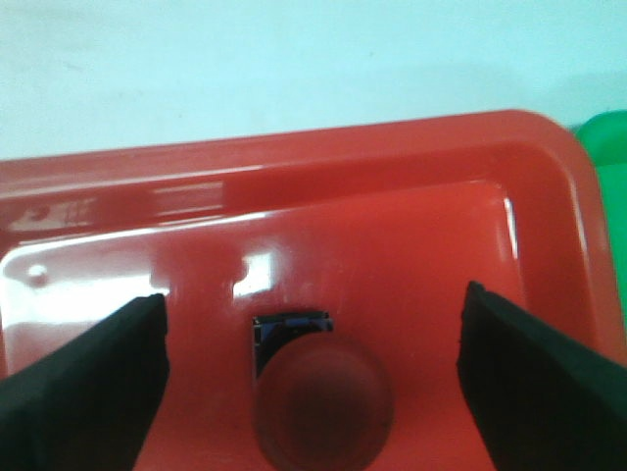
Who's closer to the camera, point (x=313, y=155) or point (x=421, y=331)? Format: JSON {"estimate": "point (x=313, y=155)"}
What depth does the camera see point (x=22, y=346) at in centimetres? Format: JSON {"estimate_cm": 18.3}
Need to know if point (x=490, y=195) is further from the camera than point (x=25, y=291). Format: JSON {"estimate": true}
